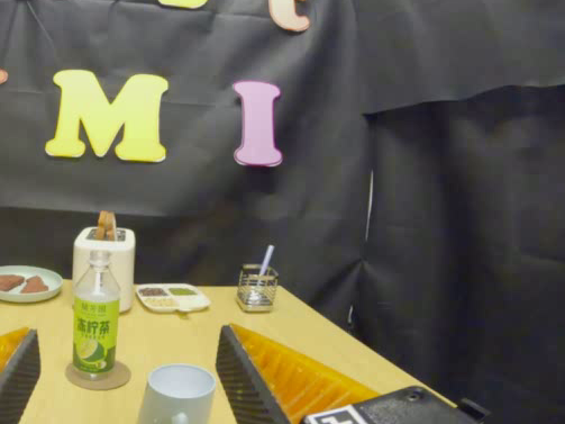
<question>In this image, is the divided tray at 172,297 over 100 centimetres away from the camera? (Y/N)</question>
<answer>N</answer>
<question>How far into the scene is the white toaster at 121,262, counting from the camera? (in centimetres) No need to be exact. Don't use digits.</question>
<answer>sixty-four centimetres</answer>
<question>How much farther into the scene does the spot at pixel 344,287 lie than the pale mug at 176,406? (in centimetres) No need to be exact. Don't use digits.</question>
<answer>one hundred centimetres</answer>
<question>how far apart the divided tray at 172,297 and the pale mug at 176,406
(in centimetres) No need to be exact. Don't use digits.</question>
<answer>fifty centimetres</answer>
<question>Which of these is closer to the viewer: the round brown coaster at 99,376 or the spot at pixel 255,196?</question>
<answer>the round brown coaster at 99,376</answer>
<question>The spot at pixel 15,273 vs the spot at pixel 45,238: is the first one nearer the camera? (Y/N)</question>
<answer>Y</answer>
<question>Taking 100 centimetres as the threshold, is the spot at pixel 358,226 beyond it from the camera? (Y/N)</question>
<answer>Y</answer>
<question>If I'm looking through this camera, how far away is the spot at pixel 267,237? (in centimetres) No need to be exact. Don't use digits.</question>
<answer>one hundred fifteen centimetres</answer>
